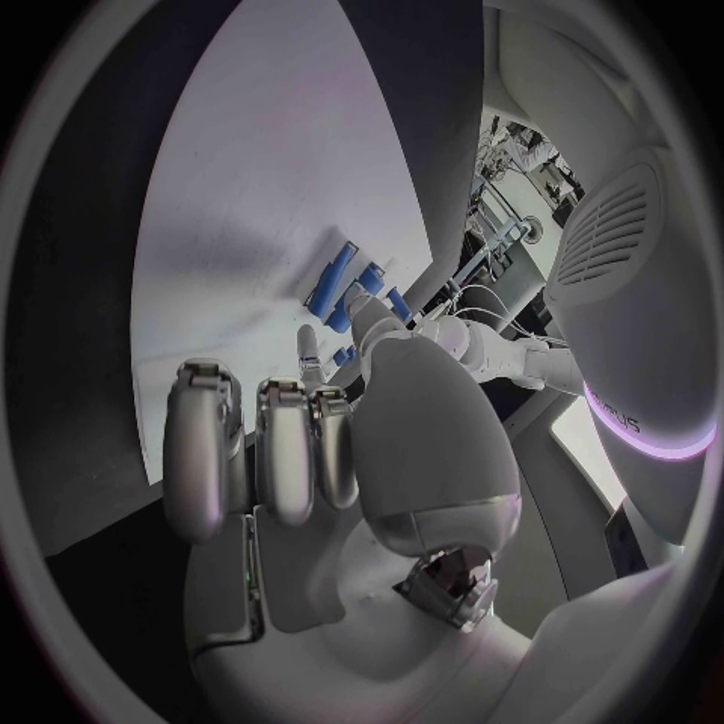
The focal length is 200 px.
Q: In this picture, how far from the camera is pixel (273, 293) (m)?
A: around 0.139 m
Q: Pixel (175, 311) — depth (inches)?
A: around 3.3 in
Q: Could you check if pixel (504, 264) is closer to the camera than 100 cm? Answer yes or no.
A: no
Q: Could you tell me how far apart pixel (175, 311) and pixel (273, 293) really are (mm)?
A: around 70 mm
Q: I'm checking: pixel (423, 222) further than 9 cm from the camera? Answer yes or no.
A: yes
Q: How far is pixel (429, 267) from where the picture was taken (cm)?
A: around 37.9 cm
